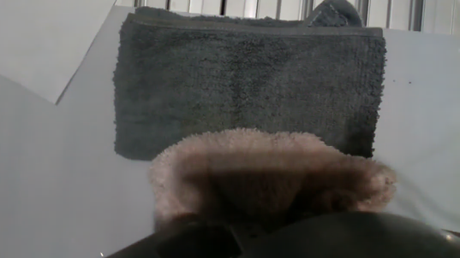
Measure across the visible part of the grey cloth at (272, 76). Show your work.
Physical span ~ 18.4 cm
Opposite edges: (114, 79), (382, 75)
Span in pixels = sqrt((382 - 114)**2 + (79 - 75)**2) = 268 px
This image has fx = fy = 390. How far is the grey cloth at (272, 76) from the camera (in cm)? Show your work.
Distance = focal length * physical span / span in pixels = 390 * 18.4 / 268 = 26.8 cm
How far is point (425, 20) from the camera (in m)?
0.319
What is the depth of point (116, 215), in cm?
32.0
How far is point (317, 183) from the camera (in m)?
0.154
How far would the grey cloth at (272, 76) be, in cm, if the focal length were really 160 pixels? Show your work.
Distance = focal length * physical span / span in pixels = 160 * 18.4 / 268 = 11.0 cm
